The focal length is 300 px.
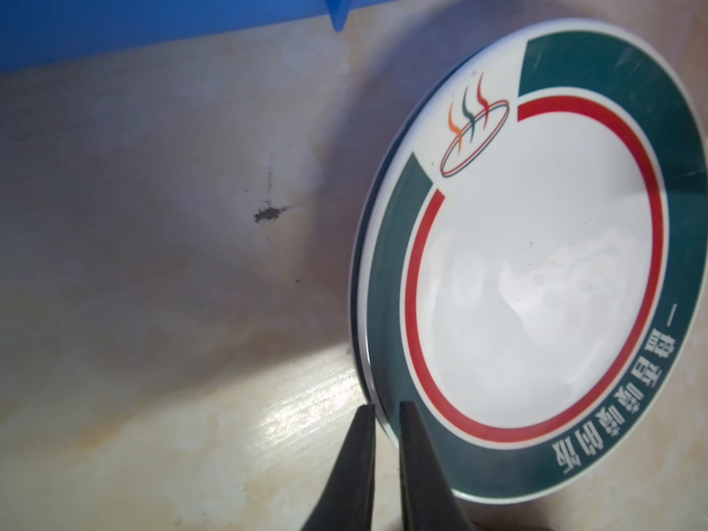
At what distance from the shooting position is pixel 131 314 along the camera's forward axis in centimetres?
10.2

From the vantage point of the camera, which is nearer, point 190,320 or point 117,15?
point 117,15

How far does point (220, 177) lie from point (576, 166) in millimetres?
142

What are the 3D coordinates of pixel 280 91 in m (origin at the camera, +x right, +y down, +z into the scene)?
(-0.023, -0.053, 0.098)

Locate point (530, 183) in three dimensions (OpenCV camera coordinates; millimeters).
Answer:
(74, -32, 117)

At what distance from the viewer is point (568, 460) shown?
5.63 inches

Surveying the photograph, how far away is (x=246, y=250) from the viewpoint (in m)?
0.106

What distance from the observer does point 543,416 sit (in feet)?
0.468

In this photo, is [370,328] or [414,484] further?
[370,328]

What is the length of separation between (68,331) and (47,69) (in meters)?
0.068

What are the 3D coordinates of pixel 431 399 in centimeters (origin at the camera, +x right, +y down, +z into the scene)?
(3.3, 5.2, 12.2)

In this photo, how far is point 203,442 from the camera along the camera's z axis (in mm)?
116

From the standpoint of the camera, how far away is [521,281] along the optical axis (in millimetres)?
127

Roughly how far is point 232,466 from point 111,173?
10.2cm

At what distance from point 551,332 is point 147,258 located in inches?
6.63

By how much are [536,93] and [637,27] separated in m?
0.087

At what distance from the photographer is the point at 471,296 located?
12.2 cm

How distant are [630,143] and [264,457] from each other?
0.201 metres

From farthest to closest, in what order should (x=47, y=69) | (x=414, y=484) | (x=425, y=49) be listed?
(x=425, y=49), (x=47, y=69), (x=414, y=484)

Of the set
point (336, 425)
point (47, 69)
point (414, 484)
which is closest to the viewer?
point (414, 484)

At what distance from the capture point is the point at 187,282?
0.104 m

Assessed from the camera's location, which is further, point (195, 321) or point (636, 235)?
point (636, 235)

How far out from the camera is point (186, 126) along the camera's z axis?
0.311ft
